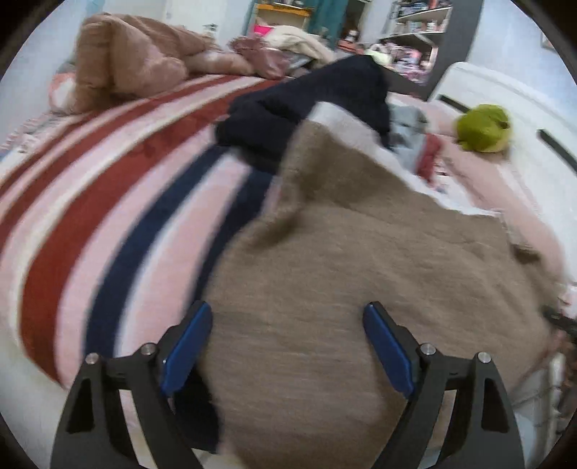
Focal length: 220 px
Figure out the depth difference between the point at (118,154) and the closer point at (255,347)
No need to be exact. 112 mm.
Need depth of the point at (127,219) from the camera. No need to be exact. 157 mm.
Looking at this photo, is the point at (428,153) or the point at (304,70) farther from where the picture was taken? The point at (304,70).
